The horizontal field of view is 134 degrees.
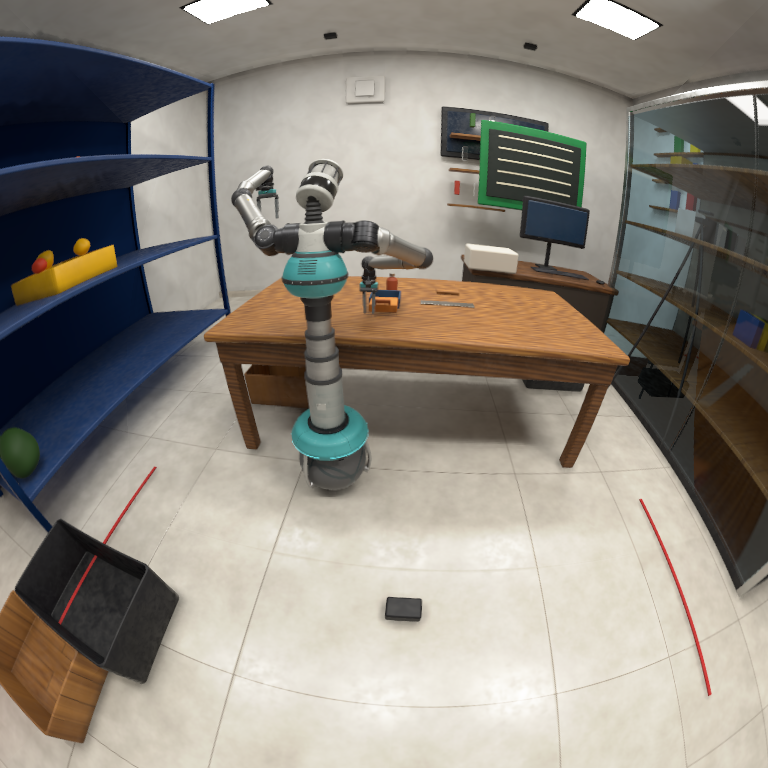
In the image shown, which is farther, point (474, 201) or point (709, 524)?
point (474, 201)

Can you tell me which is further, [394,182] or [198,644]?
[394,182]

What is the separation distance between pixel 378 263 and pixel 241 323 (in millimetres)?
741

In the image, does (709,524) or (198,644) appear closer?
(198,644)

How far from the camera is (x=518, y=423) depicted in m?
2.105

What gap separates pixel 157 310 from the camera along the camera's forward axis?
3239 mm

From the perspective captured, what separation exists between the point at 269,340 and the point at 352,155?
3.424 metres

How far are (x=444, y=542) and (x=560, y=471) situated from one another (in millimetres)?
869

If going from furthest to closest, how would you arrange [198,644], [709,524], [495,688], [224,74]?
1. [224,74]
2. [709,524]
3. [198,644]
4. [495,688]

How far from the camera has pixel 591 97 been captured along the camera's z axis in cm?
255.4

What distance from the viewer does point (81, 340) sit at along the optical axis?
81.46 inches

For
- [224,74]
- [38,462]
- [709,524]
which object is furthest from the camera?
[224,74]

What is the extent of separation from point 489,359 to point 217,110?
197.40 inches

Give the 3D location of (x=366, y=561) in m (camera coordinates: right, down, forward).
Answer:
(-0.076, 0.772, 1.285)

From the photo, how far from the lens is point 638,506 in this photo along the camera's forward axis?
4.632ft

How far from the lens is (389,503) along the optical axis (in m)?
1.566

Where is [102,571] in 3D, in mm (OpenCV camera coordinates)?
(-1387, 924, 999)

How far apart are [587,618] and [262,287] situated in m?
5.115

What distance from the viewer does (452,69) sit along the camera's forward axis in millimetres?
2702

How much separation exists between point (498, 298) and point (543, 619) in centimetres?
175.8

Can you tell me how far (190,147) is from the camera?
3071mm

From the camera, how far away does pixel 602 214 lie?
3452mm

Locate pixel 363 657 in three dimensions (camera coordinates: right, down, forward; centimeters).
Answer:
(-7.5, 100.6, 91.3)
